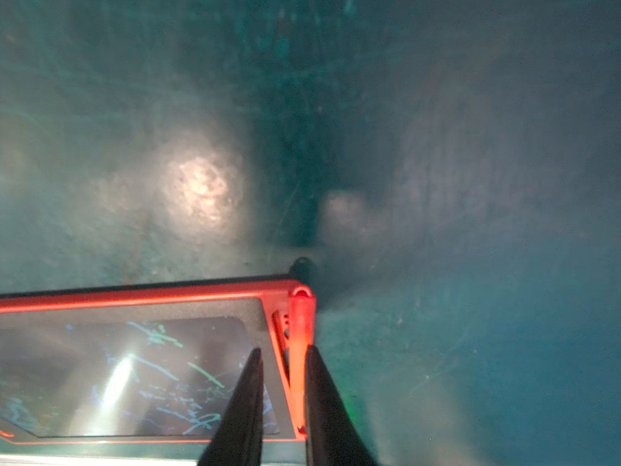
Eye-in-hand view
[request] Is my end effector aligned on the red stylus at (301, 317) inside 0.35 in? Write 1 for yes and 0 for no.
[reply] 0
